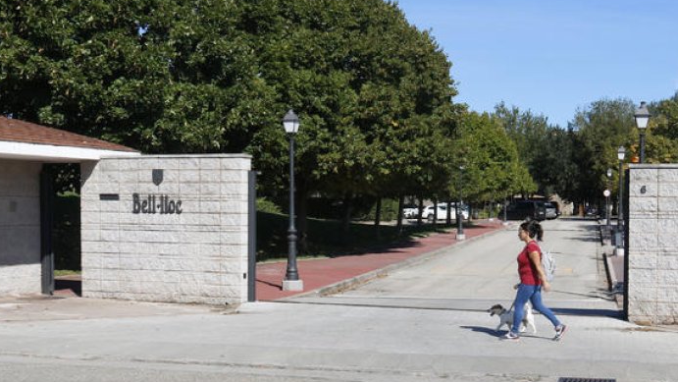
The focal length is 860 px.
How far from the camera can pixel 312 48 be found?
94.8ft

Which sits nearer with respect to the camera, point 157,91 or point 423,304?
point 423,304

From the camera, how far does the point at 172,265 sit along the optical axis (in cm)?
1647

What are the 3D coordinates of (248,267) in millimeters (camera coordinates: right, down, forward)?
(-1647, 1417, 16130)

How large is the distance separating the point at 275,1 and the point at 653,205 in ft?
61.8

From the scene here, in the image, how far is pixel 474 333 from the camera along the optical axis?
1274 centimetres

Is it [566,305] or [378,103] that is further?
[378,103]

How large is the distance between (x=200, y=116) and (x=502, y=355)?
1447 cm

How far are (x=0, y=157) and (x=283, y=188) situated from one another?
1424 cm

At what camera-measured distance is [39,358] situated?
37.1ft

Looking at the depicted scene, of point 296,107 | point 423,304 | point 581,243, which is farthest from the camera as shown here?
point 581,243

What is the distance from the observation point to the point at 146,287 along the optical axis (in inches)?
660

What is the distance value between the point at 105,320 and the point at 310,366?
520 cm

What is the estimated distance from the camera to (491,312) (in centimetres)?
1241

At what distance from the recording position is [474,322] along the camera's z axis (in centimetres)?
1393

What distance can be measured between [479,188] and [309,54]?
28.8 meters

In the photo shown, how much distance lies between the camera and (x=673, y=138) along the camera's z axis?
53257 millimetres

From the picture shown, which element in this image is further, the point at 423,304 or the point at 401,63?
the point at 401,63

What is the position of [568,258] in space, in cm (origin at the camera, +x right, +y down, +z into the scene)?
(917, 271, 3344)

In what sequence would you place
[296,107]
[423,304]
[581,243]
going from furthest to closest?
[581,243], [296,107], [423,304]

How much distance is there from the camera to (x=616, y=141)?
239 ft

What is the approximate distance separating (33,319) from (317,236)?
2686 centimetres

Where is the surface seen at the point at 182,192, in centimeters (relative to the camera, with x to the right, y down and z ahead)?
(-288, 4, 1629)
